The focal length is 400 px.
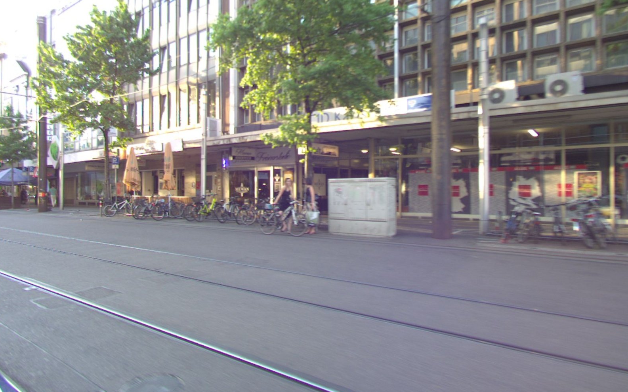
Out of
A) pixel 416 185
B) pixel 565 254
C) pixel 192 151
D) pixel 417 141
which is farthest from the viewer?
pixel 192 151

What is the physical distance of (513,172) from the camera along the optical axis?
14.0m

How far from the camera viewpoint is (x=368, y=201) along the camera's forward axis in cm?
1127

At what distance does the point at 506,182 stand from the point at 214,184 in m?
15.7

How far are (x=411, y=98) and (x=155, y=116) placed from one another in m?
19.4

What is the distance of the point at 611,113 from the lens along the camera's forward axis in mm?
11811

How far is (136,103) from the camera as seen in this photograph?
27869 millimetres

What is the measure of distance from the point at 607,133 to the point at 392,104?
6.76 metres

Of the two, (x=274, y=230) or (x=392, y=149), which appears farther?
(x=392, y=149)

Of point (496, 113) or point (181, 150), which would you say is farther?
point (181, 150)

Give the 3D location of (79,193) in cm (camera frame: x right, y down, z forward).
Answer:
(-2031, -25, 3385)

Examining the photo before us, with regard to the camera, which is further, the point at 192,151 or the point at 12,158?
the point at 12,158

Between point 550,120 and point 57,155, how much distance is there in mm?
30998

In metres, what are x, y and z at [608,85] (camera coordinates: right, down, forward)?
(8.72, -3.19, 11.81)

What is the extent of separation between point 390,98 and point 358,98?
1.05 meters

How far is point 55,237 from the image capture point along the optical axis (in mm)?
13402

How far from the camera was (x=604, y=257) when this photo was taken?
789 centimetres

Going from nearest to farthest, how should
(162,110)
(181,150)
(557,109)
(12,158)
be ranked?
(557,109), (181,150), (162,110), (12,158)

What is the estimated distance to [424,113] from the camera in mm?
12807

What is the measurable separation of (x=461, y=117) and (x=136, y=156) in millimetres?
17886

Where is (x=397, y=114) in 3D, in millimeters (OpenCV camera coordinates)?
(2812, -2673, 13317)

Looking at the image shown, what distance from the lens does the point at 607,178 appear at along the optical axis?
12611 millimetres

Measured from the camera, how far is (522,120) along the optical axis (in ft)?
41.4
